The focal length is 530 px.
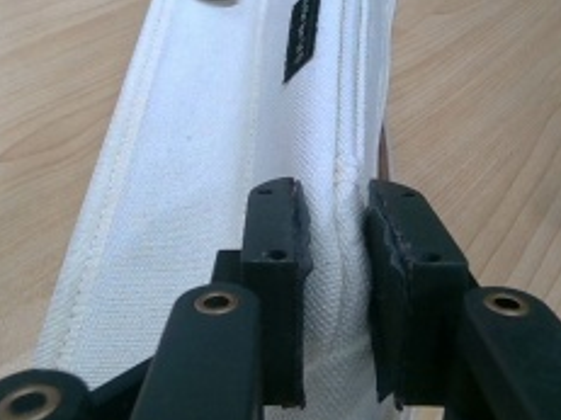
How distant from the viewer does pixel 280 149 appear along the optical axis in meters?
0.154

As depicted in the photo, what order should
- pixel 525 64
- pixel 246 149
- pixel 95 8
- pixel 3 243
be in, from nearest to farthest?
pixel 3 243
pixel 246 149
pixel 95 8
pixel 525 64

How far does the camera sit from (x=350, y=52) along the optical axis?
0.159 meters

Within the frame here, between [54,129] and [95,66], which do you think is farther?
[95,66]

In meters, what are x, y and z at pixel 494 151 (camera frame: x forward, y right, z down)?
(0.274, 0.112, -0.031)

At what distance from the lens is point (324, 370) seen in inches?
3.97

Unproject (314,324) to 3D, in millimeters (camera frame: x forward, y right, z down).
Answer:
(102, 7, 22)

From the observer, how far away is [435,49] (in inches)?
12.52

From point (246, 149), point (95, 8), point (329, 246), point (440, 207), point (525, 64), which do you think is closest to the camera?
point (329, 246)

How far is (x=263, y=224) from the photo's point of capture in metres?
0.096

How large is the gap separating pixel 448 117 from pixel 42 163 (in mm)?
198

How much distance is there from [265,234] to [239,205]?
10.4cm

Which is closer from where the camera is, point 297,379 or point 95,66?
point 297,379

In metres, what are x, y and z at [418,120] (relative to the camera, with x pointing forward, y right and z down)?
(0.274, 0.072, -0.047)

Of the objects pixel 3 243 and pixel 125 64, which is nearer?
pixel 3 243

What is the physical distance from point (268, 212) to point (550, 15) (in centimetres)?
37.5

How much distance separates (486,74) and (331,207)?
24.4cm

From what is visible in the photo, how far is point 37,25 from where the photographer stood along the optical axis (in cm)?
24.8

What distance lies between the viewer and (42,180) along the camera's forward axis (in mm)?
199

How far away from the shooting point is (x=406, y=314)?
0.083m

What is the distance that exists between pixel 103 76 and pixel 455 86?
18.9 cm

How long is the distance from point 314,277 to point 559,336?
4.8 centimetres

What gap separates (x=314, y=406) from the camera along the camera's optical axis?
102 mm
